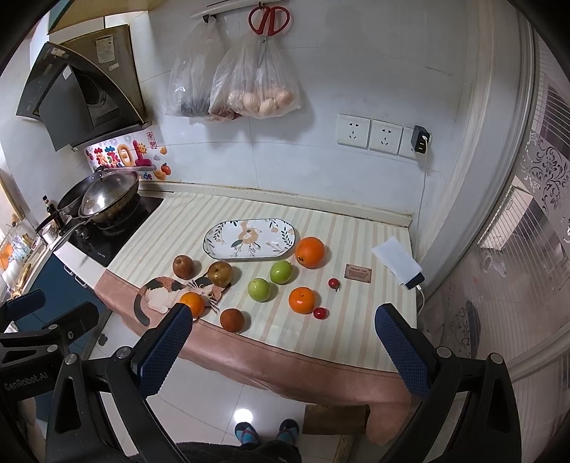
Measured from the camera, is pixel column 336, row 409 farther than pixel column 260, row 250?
Yes
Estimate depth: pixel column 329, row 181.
About 67.9 cm
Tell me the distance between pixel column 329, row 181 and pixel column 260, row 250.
About 30.9 cm
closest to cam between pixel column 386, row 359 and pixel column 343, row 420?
Pixel column 386, row 359
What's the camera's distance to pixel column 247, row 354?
About 43.9 cm
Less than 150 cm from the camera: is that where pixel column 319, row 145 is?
Yes
